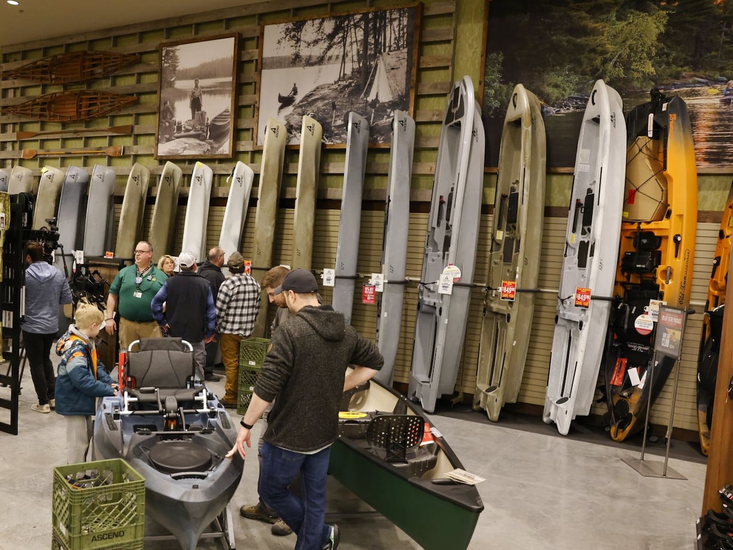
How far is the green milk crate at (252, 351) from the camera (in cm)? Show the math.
Endpoints: (254, 337), (254, 369)
Real size: about 27.7 cm
Apparent size = 369 - 337 = 32 px
Focal length: about 610 px
Distance from the camera = focal length * real size / apparent size = 610 * 27.7 / 32 = 528.0 cm
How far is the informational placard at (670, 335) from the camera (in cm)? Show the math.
Endpoints: (673, 307), (666, 356)
Real size: about 35.7 cm
Apparent size = sqrt((673 - 666)^2 + (356 - 307)^2) = 49 px
Distance from the camera = focal length * real size / apparent size = 610 * 35.7 / 49 = 444.4 cm
